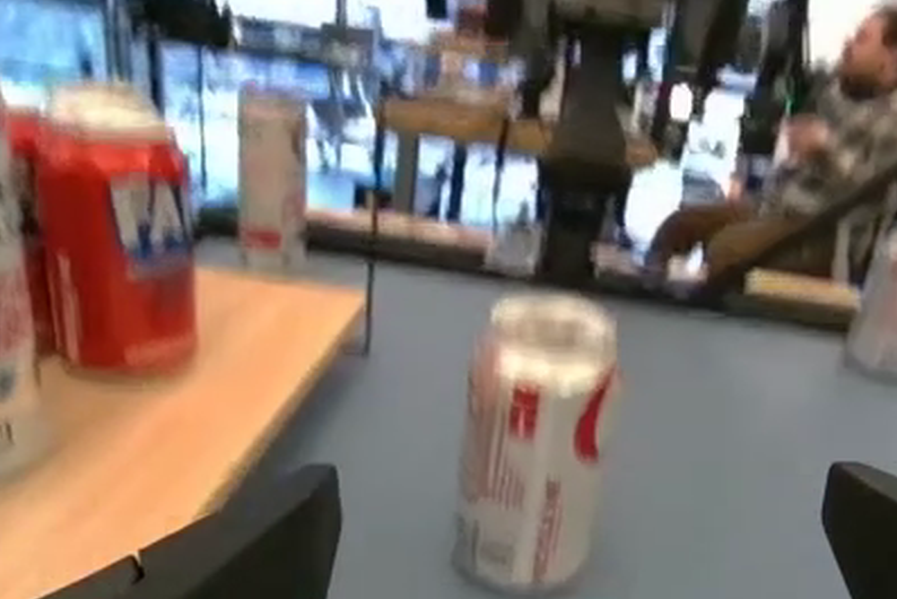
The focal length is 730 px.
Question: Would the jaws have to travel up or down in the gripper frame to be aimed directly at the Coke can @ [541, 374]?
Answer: down

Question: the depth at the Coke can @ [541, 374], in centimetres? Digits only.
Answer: 29.7

